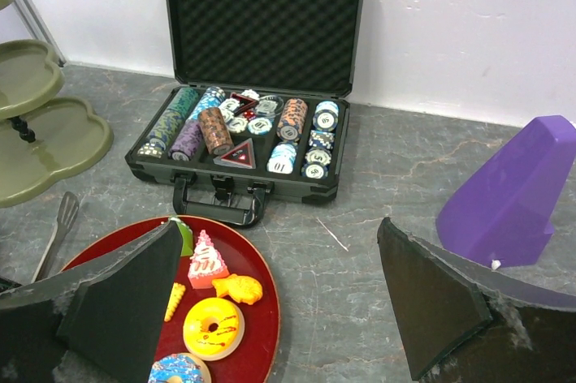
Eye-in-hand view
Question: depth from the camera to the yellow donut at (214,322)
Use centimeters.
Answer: Depth: 40.1cm.

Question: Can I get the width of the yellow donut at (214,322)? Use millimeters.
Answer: My estimate is 67mm.

